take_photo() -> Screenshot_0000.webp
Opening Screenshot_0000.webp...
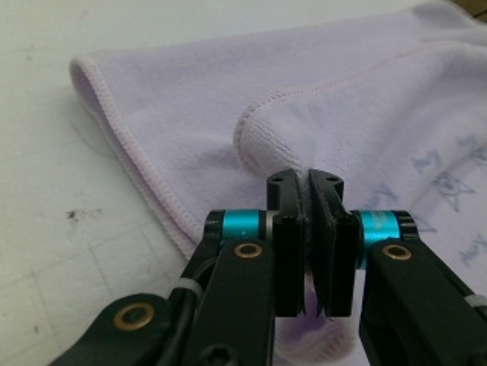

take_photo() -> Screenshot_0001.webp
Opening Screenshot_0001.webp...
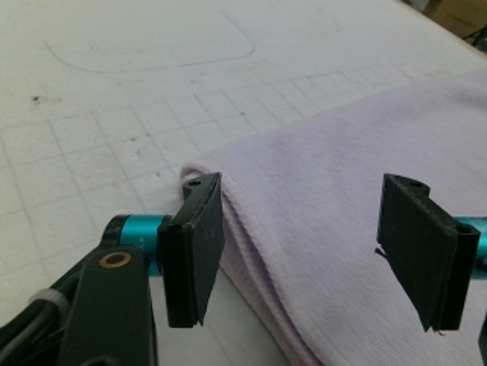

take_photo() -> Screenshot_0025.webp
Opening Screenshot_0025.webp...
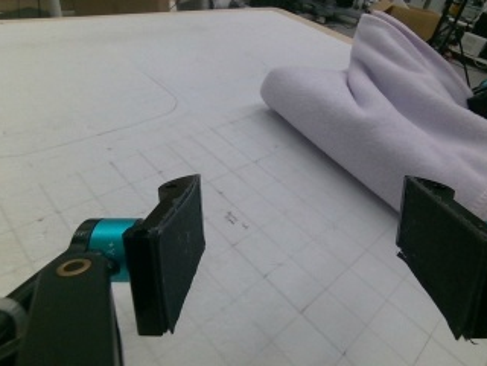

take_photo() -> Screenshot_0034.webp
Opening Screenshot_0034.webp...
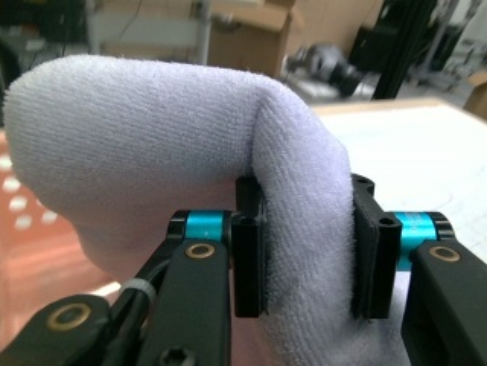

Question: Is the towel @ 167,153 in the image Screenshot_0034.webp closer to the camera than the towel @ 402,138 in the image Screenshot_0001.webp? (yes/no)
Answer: yes

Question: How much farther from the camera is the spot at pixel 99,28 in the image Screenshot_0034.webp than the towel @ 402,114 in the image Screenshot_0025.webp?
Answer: 1487 mm

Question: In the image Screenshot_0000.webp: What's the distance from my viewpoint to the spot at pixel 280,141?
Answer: approx. 119 mm

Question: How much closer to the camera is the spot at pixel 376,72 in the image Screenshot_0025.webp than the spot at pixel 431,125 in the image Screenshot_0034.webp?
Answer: 330 mm

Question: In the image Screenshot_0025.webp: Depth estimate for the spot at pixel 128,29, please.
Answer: approx. 394 mm

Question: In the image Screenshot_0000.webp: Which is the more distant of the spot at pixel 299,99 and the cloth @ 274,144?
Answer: the spot at pixel 299,99

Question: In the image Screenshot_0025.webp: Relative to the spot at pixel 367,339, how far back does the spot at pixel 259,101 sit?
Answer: approx. 160 mm

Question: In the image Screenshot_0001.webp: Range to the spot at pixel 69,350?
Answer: approx. 50 mm

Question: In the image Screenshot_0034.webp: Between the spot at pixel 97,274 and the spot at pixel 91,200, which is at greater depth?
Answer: the spot at pixel 97,274

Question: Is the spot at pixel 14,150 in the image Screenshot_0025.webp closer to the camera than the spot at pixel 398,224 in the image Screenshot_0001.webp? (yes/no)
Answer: no

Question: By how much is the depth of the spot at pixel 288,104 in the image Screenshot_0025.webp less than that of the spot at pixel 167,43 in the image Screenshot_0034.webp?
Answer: 1665 mm

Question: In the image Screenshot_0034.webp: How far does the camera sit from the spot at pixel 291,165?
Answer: approx. 84 mm

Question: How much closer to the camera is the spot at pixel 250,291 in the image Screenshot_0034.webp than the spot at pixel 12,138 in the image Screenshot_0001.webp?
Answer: 75 mm

